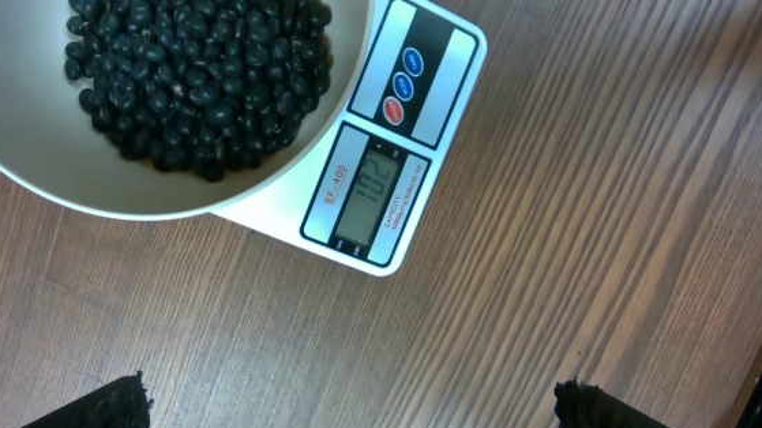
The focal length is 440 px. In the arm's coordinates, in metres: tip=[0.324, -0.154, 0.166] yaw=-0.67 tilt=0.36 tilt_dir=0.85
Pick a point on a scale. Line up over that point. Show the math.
Scale: pixel (342, 206)
Spot straight below the gripper: (356, 275)
Gap right in the image: about -0.008 m
Gap up in the image: about 0.042 m
Image right, in the arm's axes = (cos(yaw), sin(yaw)) = (cos(-0.67), sin(-0.67)) = (0.784, -0.621)
Image up, in the arm's axes = (-sin(yaw), cos(yaw)) = (0.621, 0.784)
Move = gap right * image right + gap up * image up = -0.008 * (0.784, -0.621) + 0.042 * (0.621, 0.784) = (0.020, 0.038) m
Target = tip + move = (0.324, -0.154) + (0.020, 0.038) = (0.344, -0.116) m
Length of the move = sqrt(0.020^2 + 0.038^2) = 0.043 m
Lined up before moving (within 0.02 m)? 0.043 >= 0.02, so no
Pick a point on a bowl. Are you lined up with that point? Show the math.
Bowl: pixel (3, 93)
Spot straight below the gripper: (356, 275)
Gap right in the image: about -0.146 m
Gap up in the image: about 0.088 m
Image right, in the arm's axes = (cos(yaw), sin(yaw)) = (cos(-0.67), sin(-0.67)) = (0.784, -0.621)
Image up, in the arm's axes = (-sin(yaw), cos(yaw)) = (0.621, 0.784)
Move = gap right * image right + gap up * image up = -0.146 * (0.784, -0.621) + 0.088 * (0.621, 0.784) = (-0.060, 0.160) m
Target = tip + move = (0.324, -0.154) + (-0.060, 0.160) = (0.264, 0.006) m
Length of the move = sqrt((-0.060)^2 + 0.160^2) = 0.171 m
Lined up (within 0.02 m)? 0.171 >= 0.02, so no
